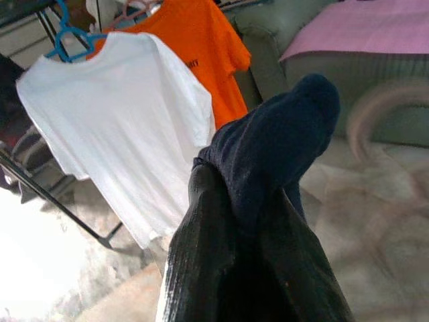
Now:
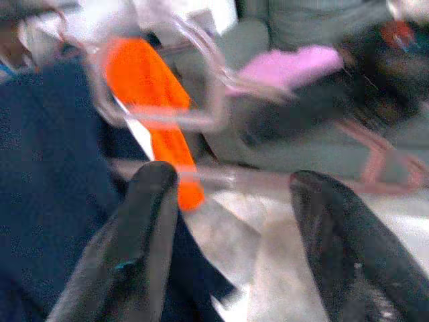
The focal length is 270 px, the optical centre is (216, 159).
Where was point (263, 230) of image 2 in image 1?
[324, 198]
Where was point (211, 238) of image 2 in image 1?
hidden
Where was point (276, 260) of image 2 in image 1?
[337, 227]
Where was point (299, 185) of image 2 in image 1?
on the gripper
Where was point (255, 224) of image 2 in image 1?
[315, 189]
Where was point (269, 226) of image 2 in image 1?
[331, 192]
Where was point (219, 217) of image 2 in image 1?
hidden
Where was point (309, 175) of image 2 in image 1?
on the gripper
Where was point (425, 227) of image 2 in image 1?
out of view
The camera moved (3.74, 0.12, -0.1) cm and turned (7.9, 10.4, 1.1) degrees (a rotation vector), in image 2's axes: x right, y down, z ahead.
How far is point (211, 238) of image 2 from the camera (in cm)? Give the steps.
In image 1: hidden, so can't triangulate
Depth ≈ 98.6 cm
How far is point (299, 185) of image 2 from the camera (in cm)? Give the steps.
In image 1: it moves with the camera, so can't triangulate
Depth ≈ 9.3 cm
